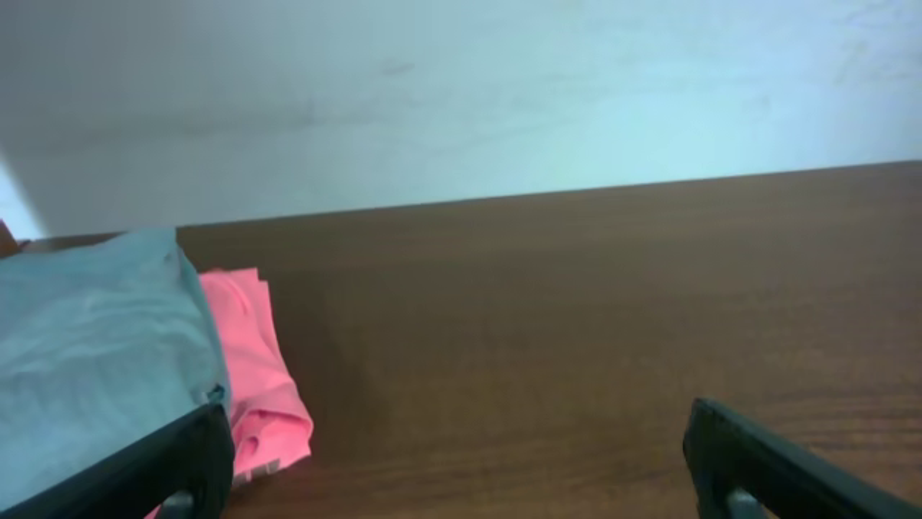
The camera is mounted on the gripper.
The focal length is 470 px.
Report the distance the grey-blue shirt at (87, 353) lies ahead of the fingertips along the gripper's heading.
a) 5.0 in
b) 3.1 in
a
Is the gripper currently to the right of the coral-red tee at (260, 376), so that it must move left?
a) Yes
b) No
a
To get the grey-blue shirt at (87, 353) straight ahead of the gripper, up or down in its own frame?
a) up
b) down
b
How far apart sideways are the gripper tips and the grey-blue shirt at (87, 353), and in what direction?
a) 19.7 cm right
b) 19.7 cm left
b
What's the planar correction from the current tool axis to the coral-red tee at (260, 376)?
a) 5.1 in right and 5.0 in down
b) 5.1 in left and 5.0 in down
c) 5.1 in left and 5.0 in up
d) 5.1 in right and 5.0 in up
b
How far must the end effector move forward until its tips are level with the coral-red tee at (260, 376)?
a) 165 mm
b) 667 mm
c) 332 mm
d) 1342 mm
a
